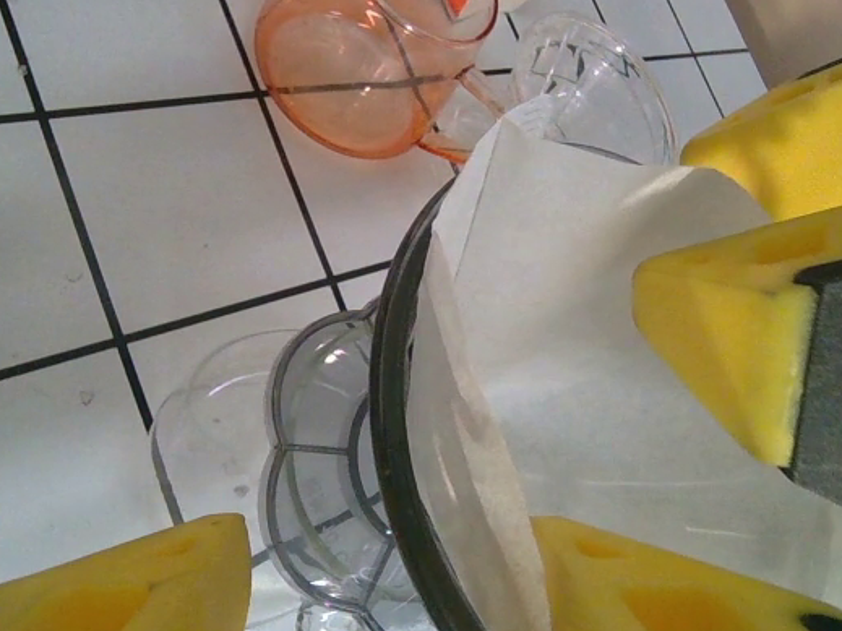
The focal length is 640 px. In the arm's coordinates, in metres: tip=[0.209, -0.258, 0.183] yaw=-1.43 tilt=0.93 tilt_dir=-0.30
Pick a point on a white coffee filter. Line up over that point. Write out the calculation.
White coffee filter: at (589, 326)
Spot straight below the gripper: (149, 543)
Error right in the picture ~ 0.055 m
Error up in the picture ~ 0.045 m
Picture right, in the arm's axes = (cos(yaw), sin(yaw)) = (cos(-1.43), sin(-1.43)) = (0.140, -0.990)
Picture up, in the arm's axes = (-sin(yaw), cos(yaw)) = (0.990, 0.140)
Move = error right * picture right + error up * picture up = 0.055 * (0.140, -0.990) + 0.045 * (0.990, 0.140) = (0.052, -0.048) m
Target = tip + move = (0.209, -0.258) + (0.052, -0.048) = (0.261, -0.306) m
Distance to move = sqrt(0.052**2 + (-0.048)**2) = 0.071 m
Lined up before the move (within 0.02 m)? 0.071 >= 0.02, so no
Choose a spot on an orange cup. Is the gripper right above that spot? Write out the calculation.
Orange cup: at (364, 65)
Spot straight below the gripper: (149, 543)
Error right in the picture ~ 0.082 m
Error up in the picture ~ 0.247 m
Picture right, in the arm's axes = (cos(yaw), sin(yaw)) = (cos(-1.43), sin(-1.43)) = (0.140, -0.990)
Picture up, in the arm's axes = (-sin(yaw), cos(yaw)) = (0.990, 0.140)
Move = error right * picture right + error up * picture up = 0.082 * (0.140, -0.990) + 0.247 * (0.990, 0.140) = (0.256, -0.047) m
Target = tip + move = (0.209, -0.258) + (0.256, -0.047) = (0.465, -0.305) m
Distance to move = sqrt(0.256**2 + (-0.047)**2) = 0.260 m
Lined up (within 0.02 m)? 0.260 >= 0.02, so no
